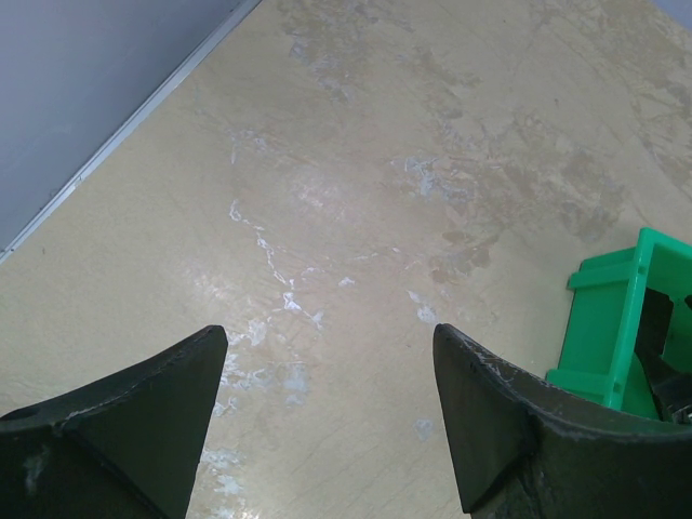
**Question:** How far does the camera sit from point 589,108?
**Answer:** 16.7 inches

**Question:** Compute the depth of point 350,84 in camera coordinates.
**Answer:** 15.1 inches

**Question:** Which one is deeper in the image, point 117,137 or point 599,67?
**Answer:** point 599,67

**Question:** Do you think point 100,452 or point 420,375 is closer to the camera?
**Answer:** point 100,452

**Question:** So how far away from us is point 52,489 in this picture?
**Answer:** 2.4 inches

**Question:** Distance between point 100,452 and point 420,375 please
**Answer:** 11.8 inches

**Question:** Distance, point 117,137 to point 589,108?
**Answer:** 17.6 inches

